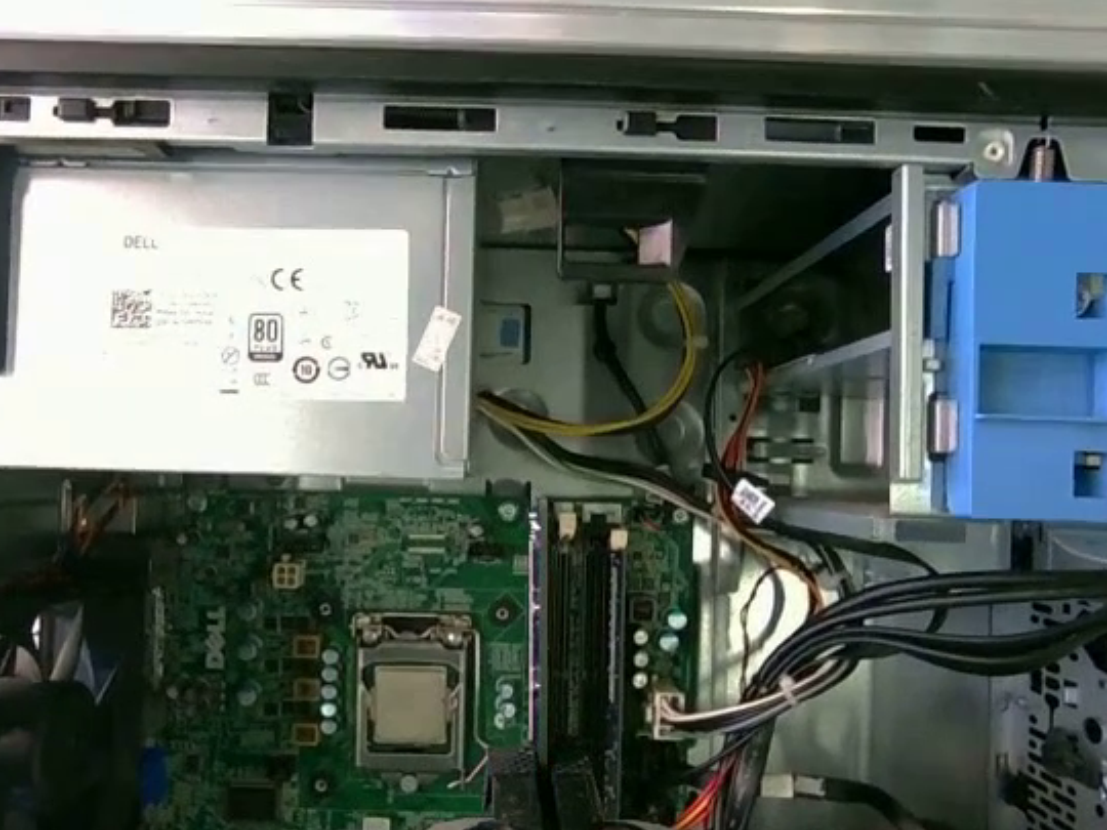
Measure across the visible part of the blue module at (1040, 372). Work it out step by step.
True size ~ 8.0 cm
Edges: (1040, 183), (1040, 519)
Size in the image = 519 - 183 = 336 px
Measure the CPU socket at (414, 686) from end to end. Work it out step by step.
True size ~ 6.5 cm
Edges: (414, 615), (414, 773)
Size in the image = 773 - 615 = 158 px
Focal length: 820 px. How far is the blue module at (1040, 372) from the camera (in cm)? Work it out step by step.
Distance from the camera = focal length * true size / size in the image = 820 * 8.0 / 336 = 19.5 cm
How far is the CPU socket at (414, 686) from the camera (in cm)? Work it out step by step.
Distance from the camera = focal length * true size / size in the image = 820 * 6.5 / 158 = 33.7 cm
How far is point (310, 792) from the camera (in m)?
0.341
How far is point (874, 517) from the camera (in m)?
0.209
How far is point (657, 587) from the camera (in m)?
0.343
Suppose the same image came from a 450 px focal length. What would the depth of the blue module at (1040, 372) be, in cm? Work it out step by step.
Distance from the camera = focal length * true size / size in the image = 450 * 8.0 / 336 = 10.7 cm
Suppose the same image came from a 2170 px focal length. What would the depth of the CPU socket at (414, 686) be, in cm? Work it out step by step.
Distance from the camera = focal length * true size / size in the image = 2170 * 6.5 / 158 = 89.3 cm
